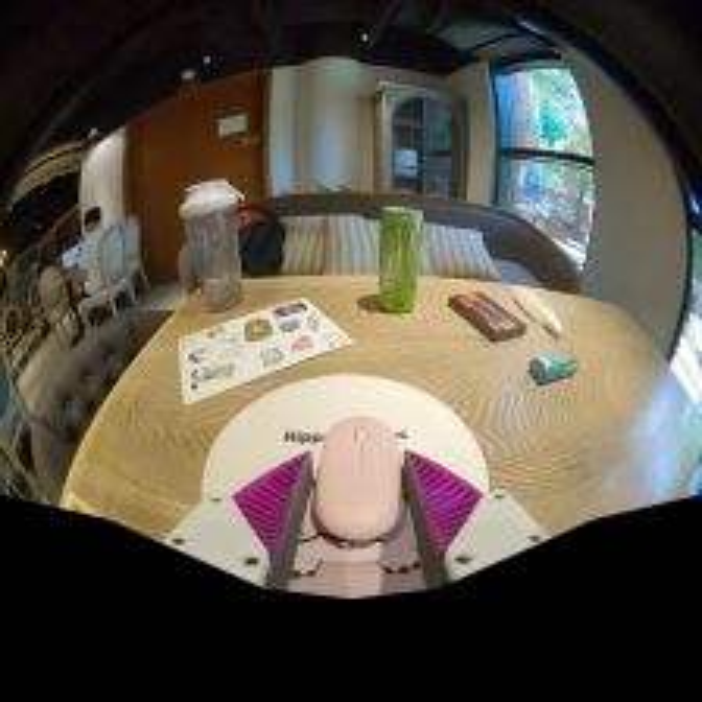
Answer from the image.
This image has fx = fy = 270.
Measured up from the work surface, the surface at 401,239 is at 11.2 cm.
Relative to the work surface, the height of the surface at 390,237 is 11.3 cm.
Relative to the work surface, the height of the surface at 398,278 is 5.6 cm.
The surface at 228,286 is 4.0 cm above the work surface.
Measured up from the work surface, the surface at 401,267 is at 7.2 cm.
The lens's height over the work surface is 19.7 cm.
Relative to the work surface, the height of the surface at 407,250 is 9.7 cm.
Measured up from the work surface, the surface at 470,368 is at 0.0 cm.
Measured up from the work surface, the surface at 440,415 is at 0.0 cm.
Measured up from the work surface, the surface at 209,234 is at 13.3 cm.
